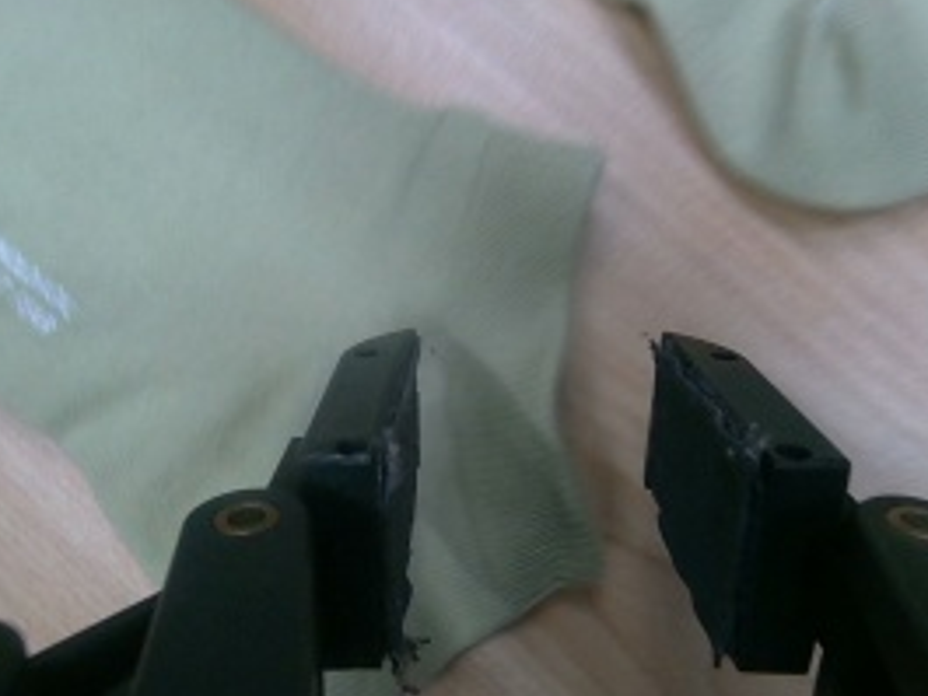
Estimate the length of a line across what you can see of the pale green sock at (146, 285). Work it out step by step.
Real span ≈ 7.8 cm
Edges: (69, 448), (270, 28)
Span in the image = sqrt((270 - 69)^2 + (448 - 28)^2) = 466 px
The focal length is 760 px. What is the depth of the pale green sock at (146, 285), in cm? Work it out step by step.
Distance from the camera = focal length * real span / span in the image = 760 * 7.8 / 466 = 12.7 cm
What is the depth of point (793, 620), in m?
0.075
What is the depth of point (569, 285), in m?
0.123
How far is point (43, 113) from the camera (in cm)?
12.9
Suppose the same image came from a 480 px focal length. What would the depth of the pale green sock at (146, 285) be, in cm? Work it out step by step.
Distance from the camera = focal length * real span / span in the image = 480 * 7.8 / 466 = 8.0 cm
